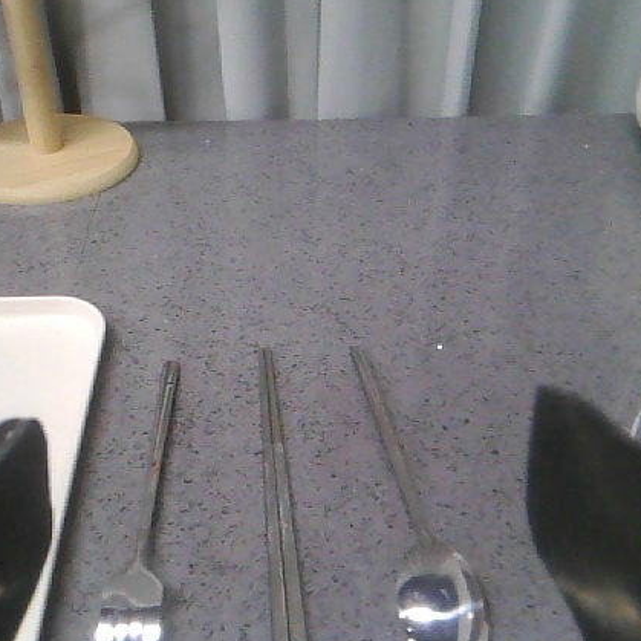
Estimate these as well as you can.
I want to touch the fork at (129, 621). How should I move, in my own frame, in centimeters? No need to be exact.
Left: 6 centimetres / down: 17 centimetres / forward: 14 centimetres.
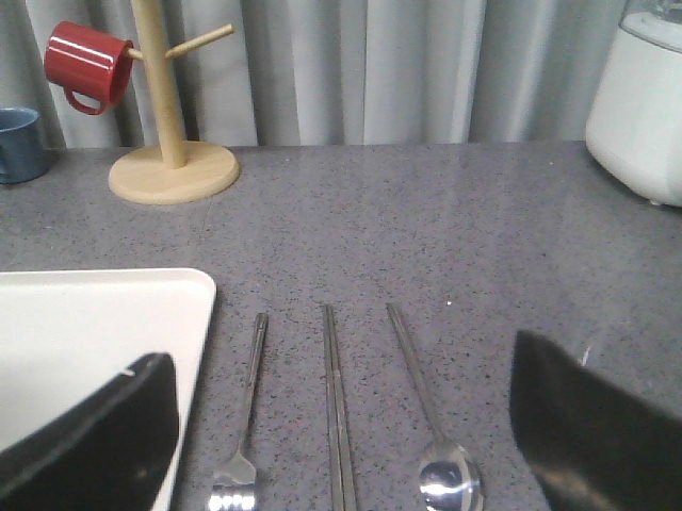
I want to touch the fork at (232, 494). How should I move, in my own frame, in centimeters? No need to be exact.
Left: 6 centimetres / down: 17 centimetres / forward: 14 centimetres.
